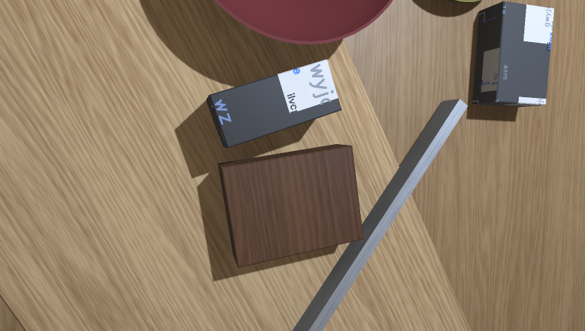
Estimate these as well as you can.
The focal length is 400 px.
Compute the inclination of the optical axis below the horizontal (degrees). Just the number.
75

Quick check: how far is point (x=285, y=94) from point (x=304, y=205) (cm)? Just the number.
7.6

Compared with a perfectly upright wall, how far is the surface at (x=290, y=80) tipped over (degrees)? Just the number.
90

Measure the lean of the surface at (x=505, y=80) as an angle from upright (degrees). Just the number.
90

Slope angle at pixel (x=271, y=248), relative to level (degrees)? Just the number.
0

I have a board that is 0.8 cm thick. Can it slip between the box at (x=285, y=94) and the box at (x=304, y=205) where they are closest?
Yes

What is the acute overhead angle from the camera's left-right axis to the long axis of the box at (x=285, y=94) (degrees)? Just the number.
18

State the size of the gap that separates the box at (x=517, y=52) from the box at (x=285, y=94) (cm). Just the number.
13.6

